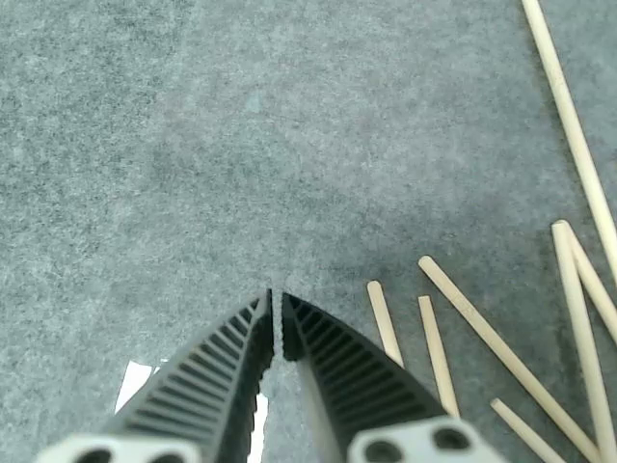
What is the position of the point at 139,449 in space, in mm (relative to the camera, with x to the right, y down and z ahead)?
(-27, 35, 71)

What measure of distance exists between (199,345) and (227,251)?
0.09 m

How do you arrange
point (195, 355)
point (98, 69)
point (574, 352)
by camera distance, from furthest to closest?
1. point (98, 69)
2. point (574, 352)
3. point (195, 355)

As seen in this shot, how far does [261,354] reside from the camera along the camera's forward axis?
0.11 m

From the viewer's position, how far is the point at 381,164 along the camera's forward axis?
191 mm

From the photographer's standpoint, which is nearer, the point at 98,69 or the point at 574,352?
the point at 574,352

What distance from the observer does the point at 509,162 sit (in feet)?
0.61

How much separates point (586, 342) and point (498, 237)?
0.05 meters

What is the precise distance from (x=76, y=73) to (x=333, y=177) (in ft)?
0.43

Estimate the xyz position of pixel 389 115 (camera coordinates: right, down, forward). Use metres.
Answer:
(0.037, -0.052, 0.194)

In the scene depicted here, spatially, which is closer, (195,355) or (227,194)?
(195,355)

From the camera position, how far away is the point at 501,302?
0.593 feet

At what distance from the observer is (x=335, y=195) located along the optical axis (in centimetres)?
19.1

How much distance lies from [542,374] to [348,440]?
0.444ft

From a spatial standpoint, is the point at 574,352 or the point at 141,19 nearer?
the point at 574,352

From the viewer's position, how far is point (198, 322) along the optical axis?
0.619ft

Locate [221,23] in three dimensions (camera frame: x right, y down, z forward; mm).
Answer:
(-40, -98, 205)

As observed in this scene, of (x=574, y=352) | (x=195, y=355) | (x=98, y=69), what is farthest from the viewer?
(x=98, y=69)

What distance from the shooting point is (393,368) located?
93 mm

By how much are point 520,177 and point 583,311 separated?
60mm

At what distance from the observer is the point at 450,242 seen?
0.607 feet

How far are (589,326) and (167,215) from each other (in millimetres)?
184

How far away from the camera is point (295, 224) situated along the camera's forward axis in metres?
0.19
